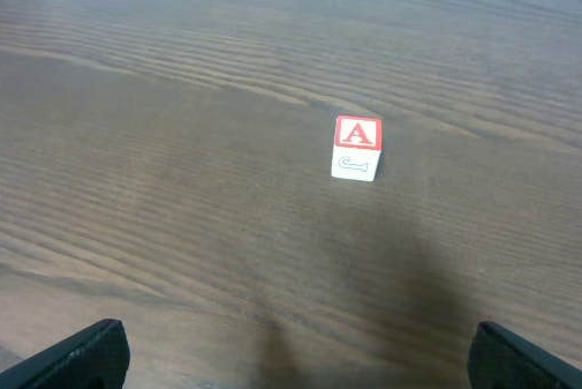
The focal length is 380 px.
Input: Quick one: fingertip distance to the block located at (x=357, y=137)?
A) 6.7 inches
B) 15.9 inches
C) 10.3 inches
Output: A)
